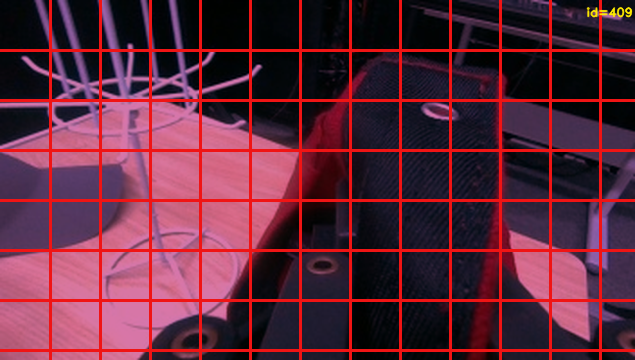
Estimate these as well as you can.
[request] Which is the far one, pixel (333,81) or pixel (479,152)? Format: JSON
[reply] {"result": "pixel (333,81)"}
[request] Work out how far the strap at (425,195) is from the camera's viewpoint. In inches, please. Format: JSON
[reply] {"result_in": 3}
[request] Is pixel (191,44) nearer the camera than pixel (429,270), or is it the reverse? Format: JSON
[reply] {"result": "pixel (429,270)"}
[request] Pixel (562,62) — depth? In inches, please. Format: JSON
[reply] {"result_in": 69}
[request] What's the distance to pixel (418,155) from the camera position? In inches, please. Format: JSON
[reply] {"result_in": 3}
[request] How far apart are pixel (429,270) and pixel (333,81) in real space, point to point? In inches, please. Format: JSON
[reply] {"result_in": 78}
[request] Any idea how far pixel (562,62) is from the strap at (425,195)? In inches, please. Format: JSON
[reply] {"result_in": 82}
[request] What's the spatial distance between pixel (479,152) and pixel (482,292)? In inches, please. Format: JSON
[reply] {"result_in": 1}
